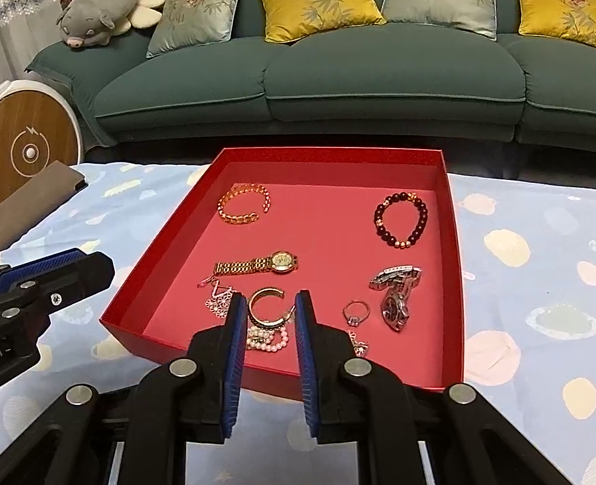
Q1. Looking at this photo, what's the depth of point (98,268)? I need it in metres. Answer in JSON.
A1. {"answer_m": 0.139}

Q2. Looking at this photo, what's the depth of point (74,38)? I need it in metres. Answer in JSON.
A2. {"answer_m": 0.923}

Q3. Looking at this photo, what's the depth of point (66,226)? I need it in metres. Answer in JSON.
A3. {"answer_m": 0.384}

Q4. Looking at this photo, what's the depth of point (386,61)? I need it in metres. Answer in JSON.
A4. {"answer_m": 0.763}

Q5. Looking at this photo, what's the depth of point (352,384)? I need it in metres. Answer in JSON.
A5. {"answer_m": 0.077}

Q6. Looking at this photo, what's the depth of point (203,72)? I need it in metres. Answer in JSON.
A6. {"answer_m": 0.919}

